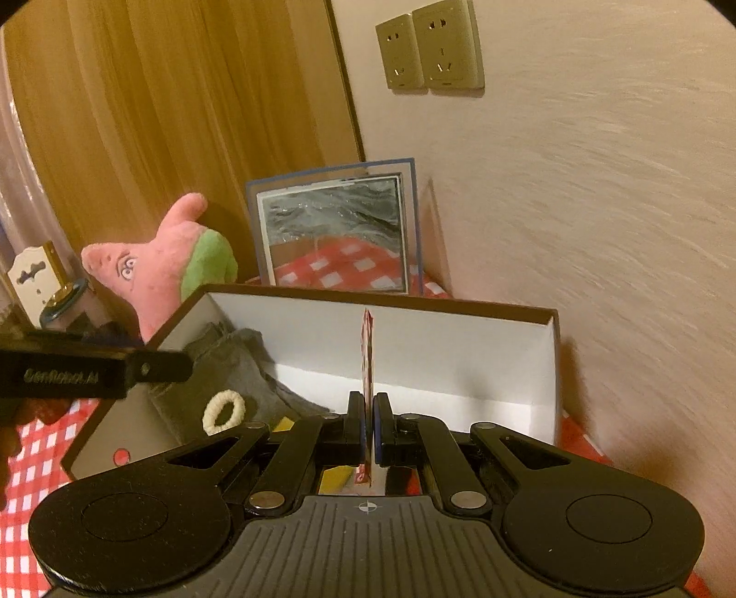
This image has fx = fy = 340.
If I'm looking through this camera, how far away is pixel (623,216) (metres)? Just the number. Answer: 0.158
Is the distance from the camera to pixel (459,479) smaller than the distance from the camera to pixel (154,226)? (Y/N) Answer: Y
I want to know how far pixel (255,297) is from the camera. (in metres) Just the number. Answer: 0.318
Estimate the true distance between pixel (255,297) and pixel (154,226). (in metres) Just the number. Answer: 0.276
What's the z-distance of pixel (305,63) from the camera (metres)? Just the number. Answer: 0.394
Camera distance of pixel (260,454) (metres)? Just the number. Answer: 0.079
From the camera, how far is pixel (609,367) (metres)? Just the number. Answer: 0.212
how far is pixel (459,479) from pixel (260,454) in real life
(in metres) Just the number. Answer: 0.048
